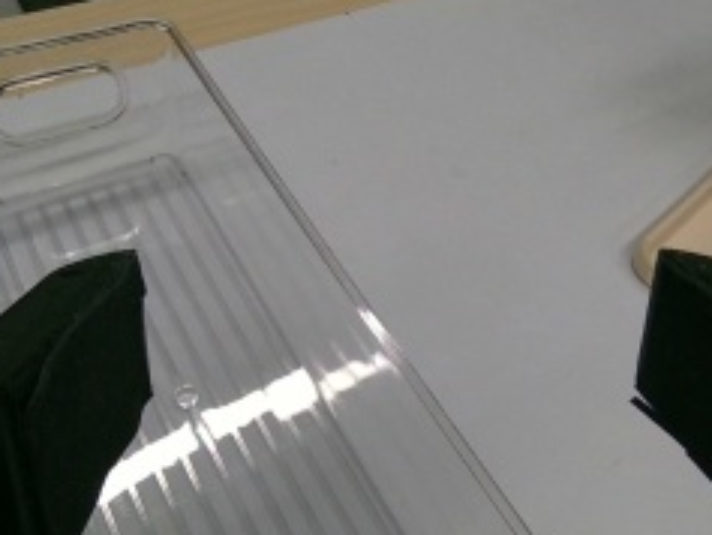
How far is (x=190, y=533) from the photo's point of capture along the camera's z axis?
216 mm

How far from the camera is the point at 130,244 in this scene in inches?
11.19

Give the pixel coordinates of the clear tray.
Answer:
(244, 380)

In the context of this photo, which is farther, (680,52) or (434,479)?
(680,52)

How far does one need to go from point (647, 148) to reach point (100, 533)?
340 mm

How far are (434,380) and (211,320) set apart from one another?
9.4 centimetres

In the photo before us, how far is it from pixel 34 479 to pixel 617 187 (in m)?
0.341

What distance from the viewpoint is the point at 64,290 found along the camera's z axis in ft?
0.283

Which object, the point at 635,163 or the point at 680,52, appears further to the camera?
the point at 680,52

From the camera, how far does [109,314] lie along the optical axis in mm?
86

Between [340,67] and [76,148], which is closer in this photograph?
[76,148]

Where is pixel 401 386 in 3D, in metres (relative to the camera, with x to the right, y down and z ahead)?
(0.018, 0.048, 0.262)

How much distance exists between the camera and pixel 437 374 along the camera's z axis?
26.8 cm

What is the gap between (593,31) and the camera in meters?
0.444

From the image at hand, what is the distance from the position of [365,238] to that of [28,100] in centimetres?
18.4

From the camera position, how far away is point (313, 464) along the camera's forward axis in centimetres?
23.7

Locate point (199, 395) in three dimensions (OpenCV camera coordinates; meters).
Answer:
(-0.059, 0.049, 0.247)

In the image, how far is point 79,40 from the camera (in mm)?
249
